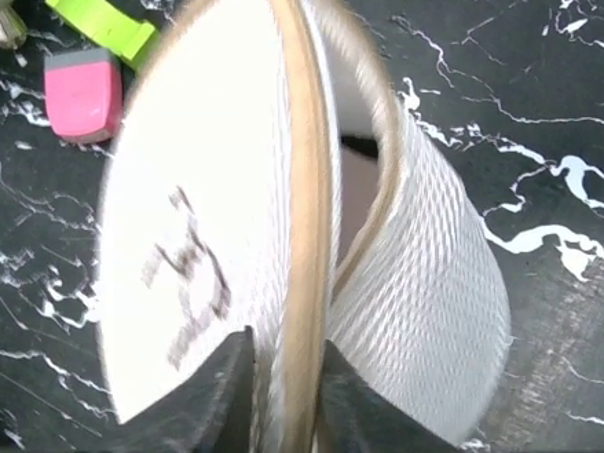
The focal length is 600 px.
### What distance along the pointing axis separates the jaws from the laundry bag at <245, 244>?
16 mm.

